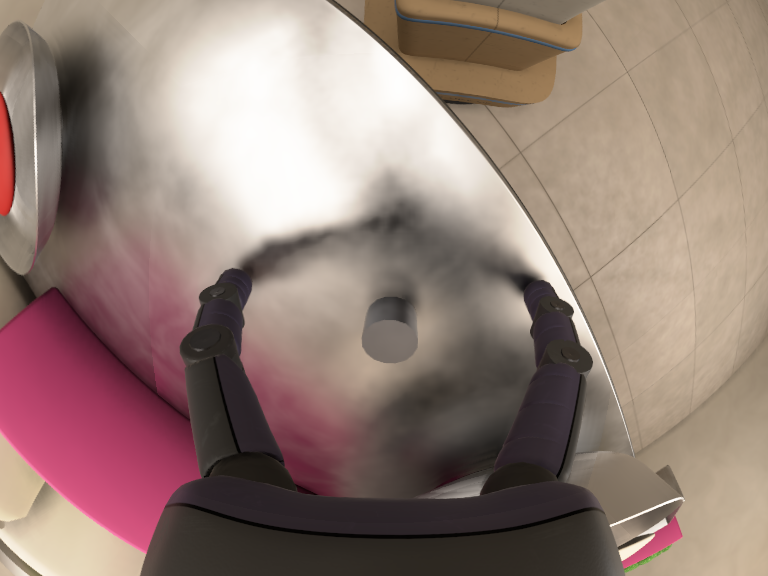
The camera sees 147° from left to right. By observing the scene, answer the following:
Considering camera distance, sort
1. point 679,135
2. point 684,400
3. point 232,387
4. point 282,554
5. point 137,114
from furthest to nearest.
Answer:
point 684,400
point 679,135
point 137,114
point 232,387
point 282,554

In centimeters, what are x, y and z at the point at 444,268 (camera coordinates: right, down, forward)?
(2.8, -0.9, 13.7)

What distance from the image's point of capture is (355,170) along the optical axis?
11.8cm

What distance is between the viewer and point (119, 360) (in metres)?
0.194

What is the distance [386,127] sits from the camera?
0.356 ft

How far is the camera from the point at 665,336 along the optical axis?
1164mm

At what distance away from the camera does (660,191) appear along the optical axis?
2.686 feet

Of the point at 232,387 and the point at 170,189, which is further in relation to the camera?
the point at 170,189

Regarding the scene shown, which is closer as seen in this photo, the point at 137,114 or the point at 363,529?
the point at 363,529

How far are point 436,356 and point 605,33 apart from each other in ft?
4.162

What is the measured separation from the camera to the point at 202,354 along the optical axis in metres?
0.076

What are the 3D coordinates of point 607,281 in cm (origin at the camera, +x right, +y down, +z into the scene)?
(96.0, -2.8, 103.8)

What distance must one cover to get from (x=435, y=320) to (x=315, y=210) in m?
0.080

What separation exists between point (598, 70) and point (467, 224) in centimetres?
114.1

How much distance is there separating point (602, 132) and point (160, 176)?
3.949 feet

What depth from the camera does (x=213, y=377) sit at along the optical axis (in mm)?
68

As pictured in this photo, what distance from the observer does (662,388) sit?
1380 mm

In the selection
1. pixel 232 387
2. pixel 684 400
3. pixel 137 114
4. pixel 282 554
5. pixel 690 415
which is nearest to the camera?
pixel 282 554

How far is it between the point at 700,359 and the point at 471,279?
2.575 meters

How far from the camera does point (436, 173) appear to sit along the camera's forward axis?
0.116 m

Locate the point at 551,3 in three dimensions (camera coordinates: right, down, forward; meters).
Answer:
(0.243, -0.412, 0.242)

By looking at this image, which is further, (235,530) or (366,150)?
(366,150)

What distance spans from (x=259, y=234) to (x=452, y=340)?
0.113m
